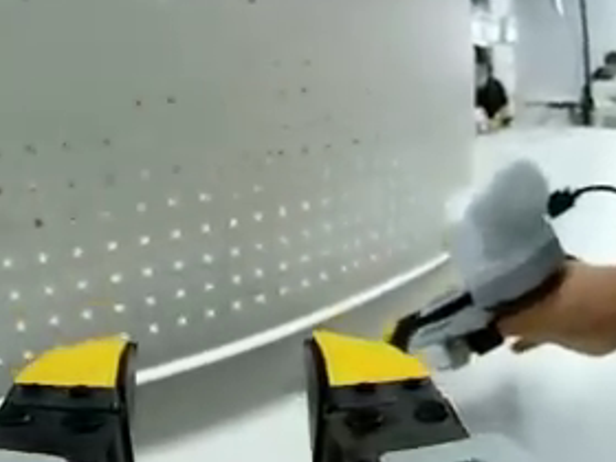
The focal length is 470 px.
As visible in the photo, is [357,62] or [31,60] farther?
[357,62]

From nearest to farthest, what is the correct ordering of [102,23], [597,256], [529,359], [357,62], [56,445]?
[56,445]
[102,23]
[529,359]
[357,62]
[597,256]

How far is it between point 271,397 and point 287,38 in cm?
29.4

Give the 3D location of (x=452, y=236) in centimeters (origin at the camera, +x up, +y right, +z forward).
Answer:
(-0.6, 8.8, 27.9)

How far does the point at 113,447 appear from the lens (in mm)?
71

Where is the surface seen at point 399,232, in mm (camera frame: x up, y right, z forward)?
(-4, 104, 530)

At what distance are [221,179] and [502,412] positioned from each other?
0.292 m

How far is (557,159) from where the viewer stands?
3.807ft

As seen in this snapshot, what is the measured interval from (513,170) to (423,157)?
0.937 feet

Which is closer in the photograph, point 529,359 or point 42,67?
point 42,67

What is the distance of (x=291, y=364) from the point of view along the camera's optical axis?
40.6 cm

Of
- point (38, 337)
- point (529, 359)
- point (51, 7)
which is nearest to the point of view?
point (51, 7)

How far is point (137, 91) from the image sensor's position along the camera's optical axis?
0.299 meters

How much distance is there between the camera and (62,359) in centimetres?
9.2

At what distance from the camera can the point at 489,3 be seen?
165.60 inches

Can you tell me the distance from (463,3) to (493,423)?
1.577ft

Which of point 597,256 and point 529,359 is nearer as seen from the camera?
point 529,359

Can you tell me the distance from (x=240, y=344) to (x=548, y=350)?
0.941ft

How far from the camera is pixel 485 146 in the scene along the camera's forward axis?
1.414m

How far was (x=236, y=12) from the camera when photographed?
1.084 ft

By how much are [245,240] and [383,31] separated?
0.818 ft

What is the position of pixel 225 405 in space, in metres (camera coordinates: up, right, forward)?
(-0.139, -0.058, 0.347)

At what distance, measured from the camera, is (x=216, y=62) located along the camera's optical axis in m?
0.332
